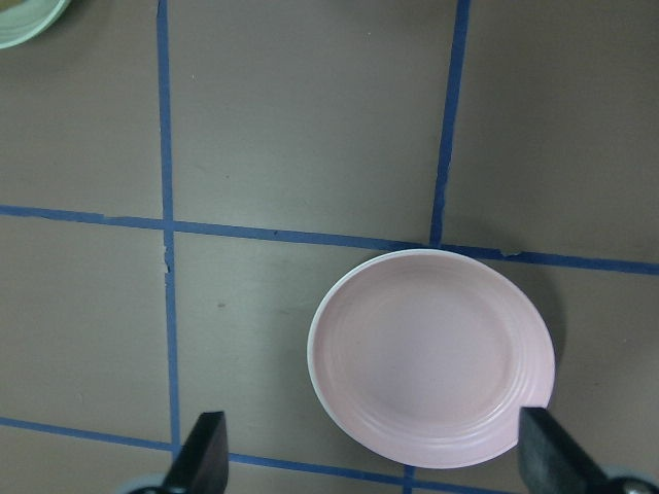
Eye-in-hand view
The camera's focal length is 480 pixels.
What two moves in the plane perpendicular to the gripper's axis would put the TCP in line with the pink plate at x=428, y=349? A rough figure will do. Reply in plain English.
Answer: Shift 73 mm right and 64 mm down.
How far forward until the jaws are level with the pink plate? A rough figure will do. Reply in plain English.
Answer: Around 268 mm forward.
